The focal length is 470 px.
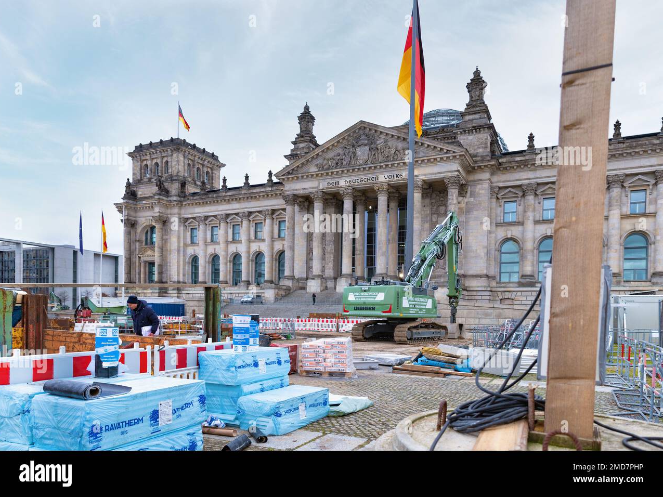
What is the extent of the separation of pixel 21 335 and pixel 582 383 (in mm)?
14261

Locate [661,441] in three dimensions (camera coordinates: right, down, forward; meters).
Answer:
(2.51, 1.47, 3.59)

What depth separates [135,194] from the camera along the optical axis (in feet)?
212

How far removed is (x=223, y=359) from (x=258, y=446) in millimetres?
1458

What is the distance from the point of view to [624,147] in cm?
3948

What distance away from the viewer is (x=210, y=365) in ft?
24.7

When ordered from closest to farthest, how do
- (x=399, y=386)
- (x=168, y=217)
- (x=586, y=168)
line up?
(x=586, y=168) → (x=399, y=386) → (x=168, y=217)

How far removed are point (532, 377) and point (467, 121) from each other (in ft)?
119

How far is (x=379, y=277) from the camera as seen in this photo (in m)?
42.7

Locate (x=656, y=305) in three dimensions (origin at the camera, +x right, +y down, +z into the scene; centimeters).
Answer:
(1496, 264, 2174)

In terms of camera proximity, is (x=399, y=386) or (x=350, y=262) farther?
(x=350, y=262)

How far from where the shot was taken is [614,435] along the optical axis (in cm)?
382

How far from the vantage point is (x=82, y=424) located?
4.41 meters

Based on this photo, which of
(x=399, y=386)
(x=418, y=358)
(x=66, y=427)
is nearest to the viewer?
(x=66, y=427)

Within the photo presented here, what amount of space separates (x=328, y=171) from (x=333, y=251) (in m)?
8.57

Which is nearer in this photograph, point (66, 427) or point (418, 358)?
point (66, 427)

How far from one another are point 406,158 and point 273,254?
68.8 ft

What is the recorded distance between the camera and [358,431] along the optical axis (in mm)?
7555

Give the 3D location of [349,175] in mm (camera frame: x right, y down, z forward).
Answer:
(1782, -7107, 46251)

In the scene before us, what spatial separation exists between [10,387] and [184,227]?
59504mm

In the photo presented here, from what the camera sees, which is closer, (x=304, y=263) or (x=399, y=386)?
(x=399, y=386)

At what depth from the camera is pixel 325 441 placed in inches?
272

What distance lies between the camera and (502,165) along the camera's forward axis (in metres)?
43.8
